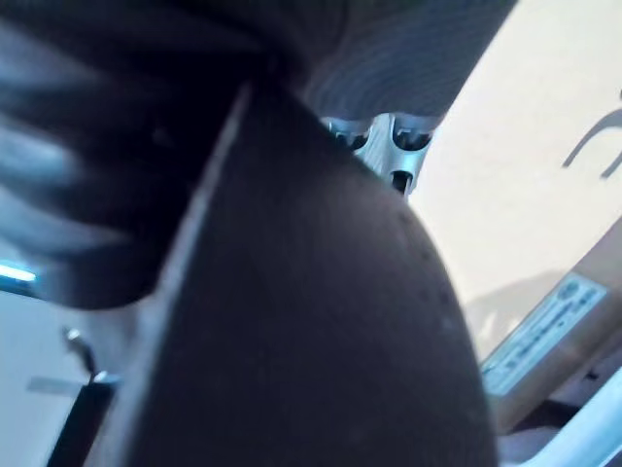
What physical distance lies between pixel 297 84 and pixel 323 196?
26 millimetres

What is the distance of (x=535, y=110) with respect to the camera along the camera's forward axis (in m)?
0.297

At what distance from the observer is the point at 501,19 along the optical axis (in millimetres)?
67

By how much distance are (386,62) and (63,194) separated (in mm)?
72

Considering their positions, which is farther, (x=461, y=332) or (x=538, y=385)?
(x=538, y=385)

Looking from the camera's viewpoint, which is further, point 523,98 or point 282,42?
point 523,98

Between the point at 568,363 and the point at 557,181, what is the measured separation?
6.69 inches

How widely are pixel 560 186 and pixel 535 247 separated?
58 millimetres

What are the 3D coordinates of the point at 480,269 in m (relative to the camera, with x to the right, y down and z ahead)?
(0.186, 0.022, 0.311)

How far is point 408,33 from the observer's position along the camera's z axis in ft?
0.214

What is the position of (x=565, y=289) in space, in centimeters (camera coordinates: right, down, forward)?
(22.7, 3.4, 25.9)

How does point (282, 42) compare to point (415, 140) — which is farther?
point (415, 140)

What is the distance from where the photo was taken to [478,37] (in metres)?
0.069

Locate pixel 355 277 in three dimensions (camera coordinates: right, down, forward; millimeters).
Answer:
(12, 6, 64)

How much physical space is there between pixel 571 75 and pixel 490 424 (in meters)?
0.358

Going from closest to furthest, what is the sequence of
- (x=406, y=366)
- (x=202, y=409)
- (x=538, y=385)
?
(x=202, y=409), (x=406, y=366), (x=538, y=385)

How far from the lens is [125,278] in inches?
2.42

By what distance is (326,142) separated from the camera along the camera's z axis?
0.071 meters

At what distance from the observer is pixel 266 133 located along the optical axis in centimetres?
6.1

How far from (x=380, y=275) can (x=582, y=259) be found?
28.2 centimetres

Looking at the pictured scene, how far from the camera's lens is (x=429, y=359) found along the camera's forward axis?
0.067 metres

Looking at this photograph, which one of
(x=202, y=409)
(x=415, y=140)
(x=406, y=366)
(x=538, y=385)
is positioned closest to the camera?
(x=202, y=409)

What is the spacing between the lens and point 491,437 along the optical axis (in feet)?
0.221
